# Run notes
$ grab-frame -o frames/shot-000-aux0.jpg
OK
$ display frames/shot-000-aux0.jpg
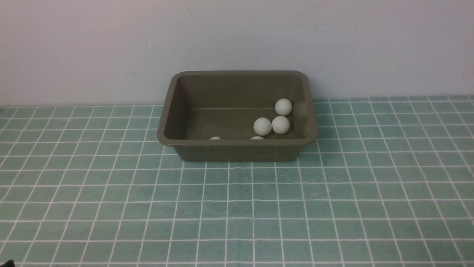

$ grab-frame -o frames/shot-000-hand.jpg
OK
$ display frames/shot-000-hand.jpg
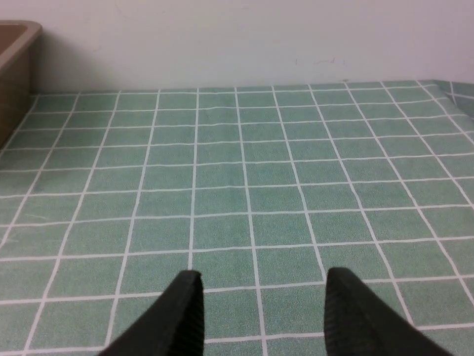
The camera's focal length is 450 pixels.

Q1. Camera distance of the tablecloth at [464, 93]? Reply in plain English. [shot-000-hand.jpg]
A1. In camera coordinates, the tablecloth at [464, 93] has a depth of 58.1 cm.

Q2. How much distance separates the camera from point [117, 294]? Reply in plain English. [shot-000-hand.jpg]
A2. The camera is separated from point [117, 294] by 30.5 cm.

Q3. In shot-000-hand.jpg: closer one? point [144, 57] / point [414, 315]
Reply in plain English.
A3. Between point [144, 57] and point [414, 315], the one closer to the camera is point [414, 315].

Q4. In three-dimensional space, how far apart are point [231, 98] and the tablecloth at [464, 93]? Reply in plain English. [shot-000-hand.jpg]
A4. The estimated distance from the tablecloth at [464, 93] to point [231, 98] is 30.4 cm.

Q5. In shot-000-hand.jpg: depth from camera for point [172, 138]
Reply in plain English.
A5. The distance from the camera to point [172, 138] is 47.6 cm.

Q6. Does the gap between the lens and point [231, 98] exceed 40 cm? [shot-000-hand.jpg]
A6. Yes.

